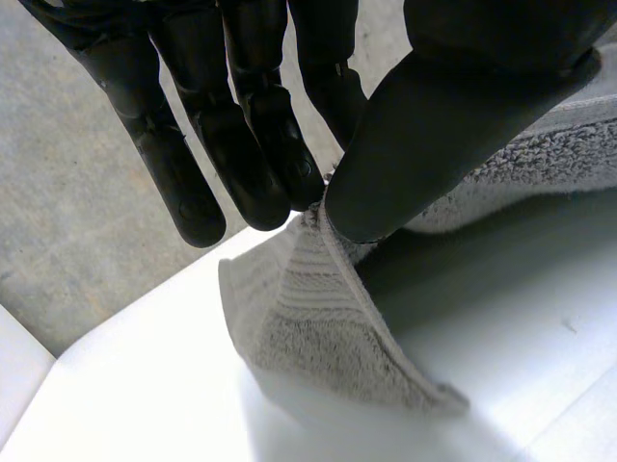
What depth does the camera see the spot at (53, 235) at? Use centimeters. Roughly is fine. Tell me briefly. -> The spot at (53, 235) lies at roughly 55 cm from the camera.
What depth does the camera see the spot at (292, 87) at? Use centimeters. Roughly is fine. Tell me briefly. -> The spot at (292, 87) lies at roughly 62 cm from the camera.
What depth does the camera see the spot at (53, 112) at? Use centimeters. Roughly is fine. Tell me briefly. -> The spot at (53, 112) lies at roughly 52 cm from the camera.
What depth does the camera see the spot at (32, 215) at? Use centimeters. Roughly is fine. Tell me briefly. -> The spot at (32, 215) lies at roughly 54 cm from the camera.
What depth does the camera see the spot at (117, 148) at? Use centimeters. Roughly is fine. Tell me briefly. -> The spot at (117, 148) lies at roughly 56 cm from the camera.
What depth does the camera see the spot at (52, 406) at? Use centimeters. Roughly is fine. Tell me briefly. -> The spot at (52, 406) lies at roughly 41 cm from the camera.
